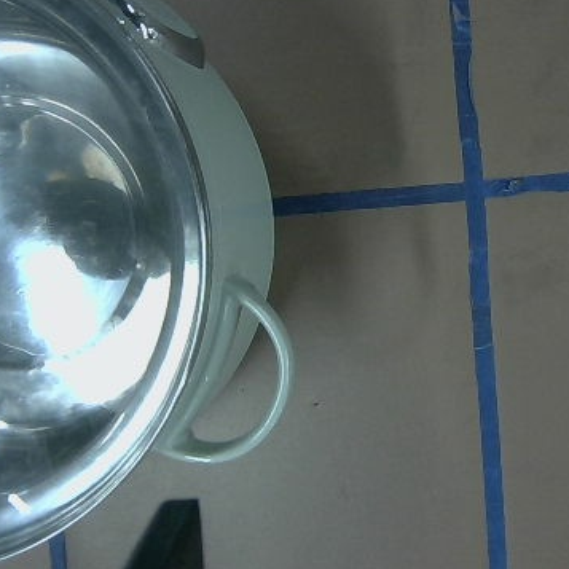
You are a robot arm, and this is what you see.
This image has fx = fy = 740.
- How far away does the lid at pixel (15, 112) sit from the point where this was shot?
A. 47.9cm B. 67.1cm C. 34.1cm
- C
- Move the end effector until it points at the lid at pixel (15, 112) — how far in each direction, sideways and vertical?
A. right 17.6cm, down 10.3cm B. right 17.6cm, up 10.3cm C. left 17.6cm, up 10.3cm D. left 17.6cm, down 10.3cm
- C
